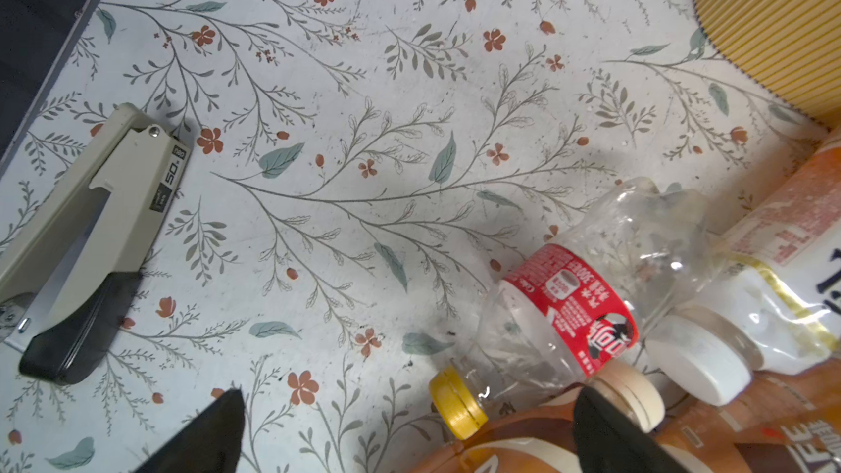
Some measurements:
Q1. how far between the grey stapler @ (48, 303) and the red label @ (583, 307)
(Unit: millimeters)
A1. 285 mm

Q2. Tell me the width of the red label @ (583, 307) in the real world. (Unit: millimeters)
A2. 30 mm

